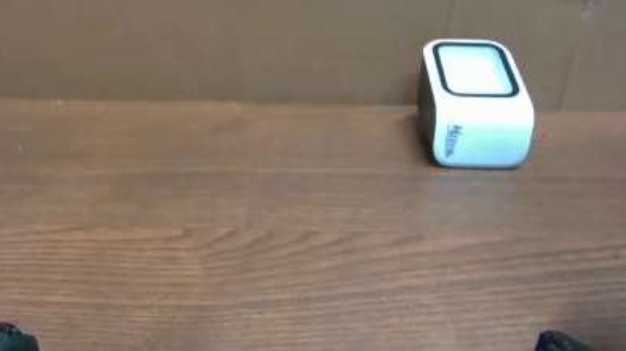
What's the camera depth reading for the point at x=508, y=280?
=> 37.3 cm
Depth of the point at x=507, y=173 from the viewer?
=> 50.2 cm
Quick one: depth of the point at x=184, y=78?
=> 63.7 cm
Of the point at x=591, y=209 and the point at x=353, y=283, which one is farther from the camera?
=> the point at x=591, y=209
i need the depth for the point at x=591, y=0
=> 58.3 cm
Give me the direct distance from the point at x=508, y=280 to the point at x=591, y=0.
=> 37.7 cm
If I'm looking through this camera, how far away is the point at x=48, y=195?
=> 43.4 cm
Please compute the straight-line distance between the point at x=48, y=195 and the point at x=591, y=209.
=> 46.5 cm
